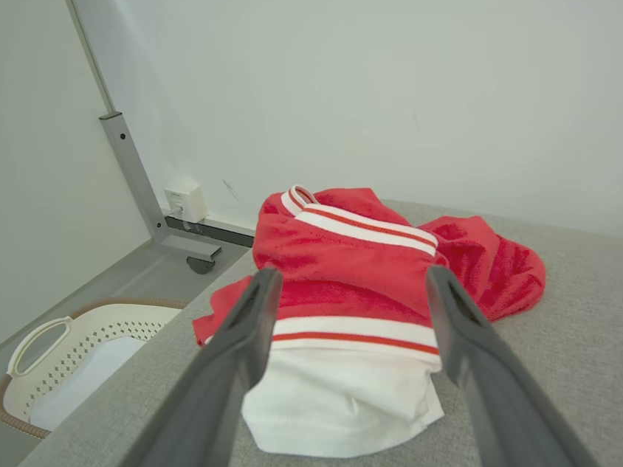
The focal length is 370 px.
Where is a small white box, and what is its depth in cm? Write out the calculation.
Pixel: (185, 196)
Opposite edges: (179, 181), (194, 222)
Span in pixels = √((194 − 179)² + (222 − 181)²) = 44 px
Actual span ≈ 10.9 cm
Distance = focal length × actual span / span in pixels = 370 × 10.9 / 44 = 91.7 cm
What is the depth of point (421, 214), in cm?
38.4
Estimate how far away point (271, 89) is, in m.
0.693
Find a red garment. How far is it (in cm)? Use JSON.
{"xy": [353, 257], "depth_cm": 18.6}
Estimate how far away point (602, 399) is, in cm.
18.2
